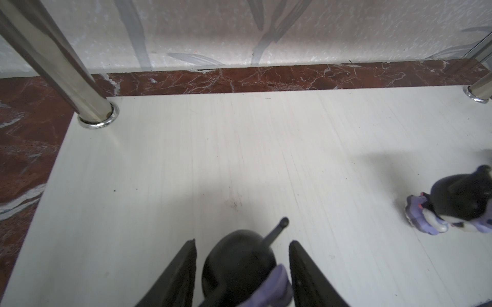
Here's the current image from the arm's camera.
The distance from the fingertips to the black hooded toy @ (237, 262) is 2.4 centimeters.
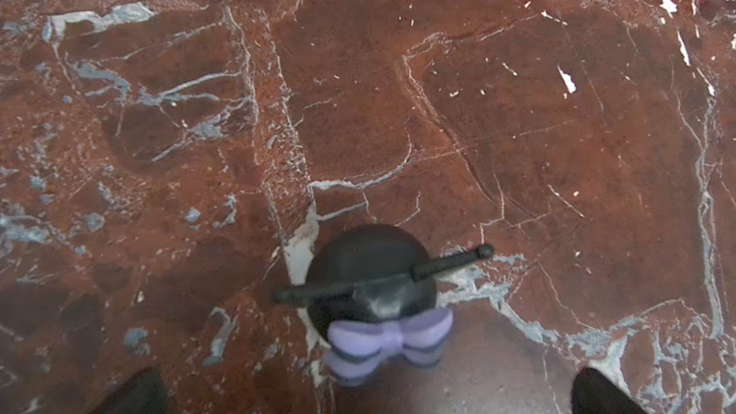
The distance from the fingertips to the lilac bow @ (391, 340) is 1.3 centimeters.
